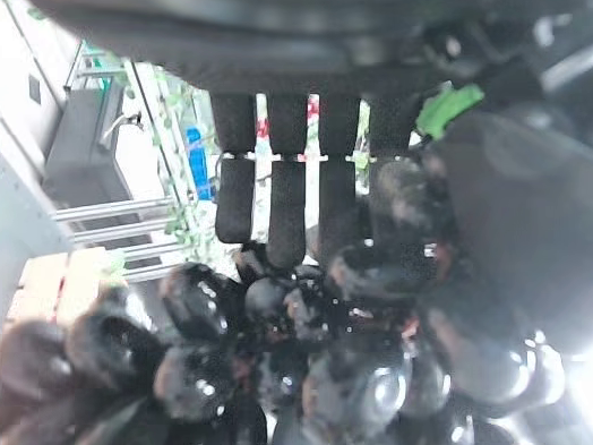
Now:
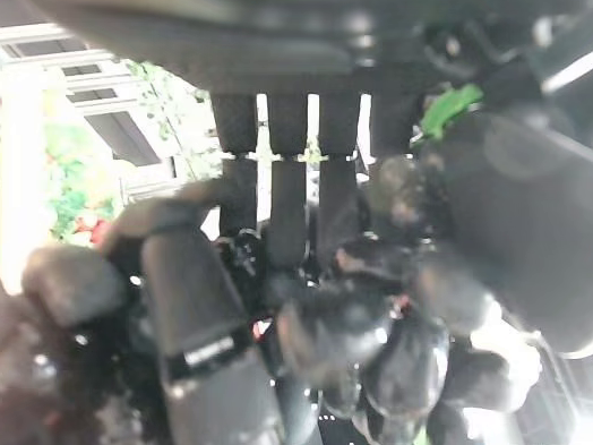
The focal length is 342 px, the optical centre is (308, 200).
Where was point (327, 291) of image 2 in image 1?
moved
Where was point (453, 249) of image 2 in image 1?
moved
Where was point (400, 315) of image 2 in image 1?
moved
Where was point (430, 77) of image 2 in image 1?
on the gripper
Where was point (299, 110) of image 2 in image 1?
on the gripper
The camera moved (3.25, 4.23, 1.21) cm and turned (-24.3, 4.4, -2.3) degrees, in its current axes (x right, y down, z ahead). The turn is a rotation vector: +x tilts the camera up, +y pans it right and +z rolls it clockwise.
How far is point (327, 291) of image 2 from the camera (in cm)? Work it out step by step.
Same point in image 1: it moved, so can't triangulate
Estimated depth ≈ 8.0 cm
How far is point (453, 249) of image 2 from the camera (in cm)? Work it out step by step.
Same point in image 1: it moved, so can't triangulate
Estimated depth ≈ 7.7 cm
